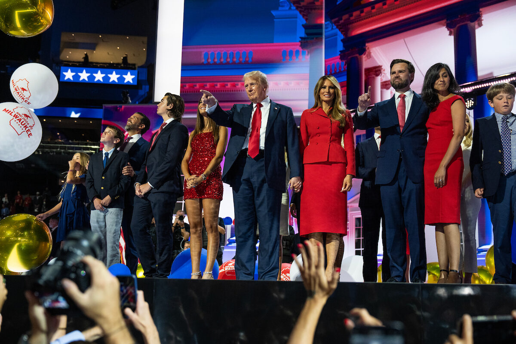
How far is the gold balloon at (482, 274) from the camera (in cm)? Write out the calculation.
Endpoints: (471, 276), (492, 276)
Physical span ≈ 20.0 cm
Apparent span = 492 - 471 = 21 px
Focal length ≈ 490 px
Depth = focal length · physical span / apparent span = 490 · 20.0 / 21 = 466.7 cm
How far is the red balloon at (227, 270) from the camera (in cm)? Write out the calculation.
Endpoints: (232, 259), (232, 279)
Physical span ≈ 19.4 cm
Apparent span = 279 - 259 = 20 px
Depth = focal length · physical span / apparent span = 490 · 19.4 / 20 = 475.3 cm
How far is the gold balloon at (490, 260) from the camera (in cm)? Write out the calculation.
Endpoints: (490, 246), (492, 276)
Physical span ≈ 30.1 cm
Apparent span = √((492 - 490)² + (276 - 246)²) = 30 px
Depth = focal length · physical span / apparent span = 490 · 30.1 / 30 = 491.6 cm
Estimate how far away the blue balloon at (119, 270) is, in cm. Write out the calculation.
Endpoints: (108, 270), (129, 269)
Physical span ≈ 15.3 cm
Apparent span = √((129 - 108)² + (270 - 269)²) = 21 px
Depth = focal length · physical span / apparent span = 490 · 15.3 / 21 = 357.0 cm
